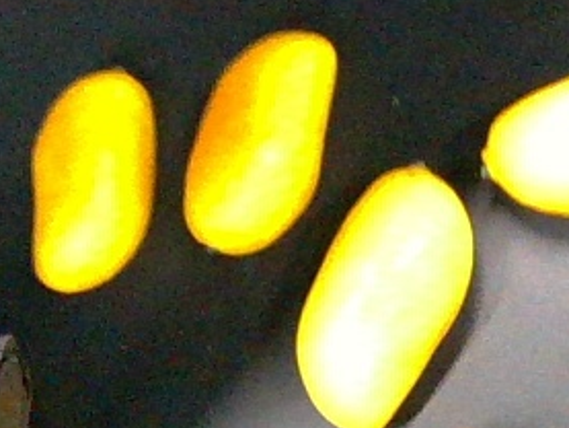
1. How far into the scene is point (475, 97), counting from the camera? (Unit: inches)
~16.1 in
2. Give me the range from the camera to point (555, 126). (Unit: inches)
~13.7 in
3. Along the viewing direction, how far away is point (261, 367)? (Unit: inches)
~15.9 in
4. Give me the depth of point (216, 101). (Unit: inches)
~16.0 in
5. From the camera, how far is point (296, 352)? (Unit: inches)
~15.7 in
6. Camera-to-point (374, 112) range? (Unit: inches)
~16.6 in
7. Camera-to-point (333, 186) range? (Unit: inches)
~16.4 in
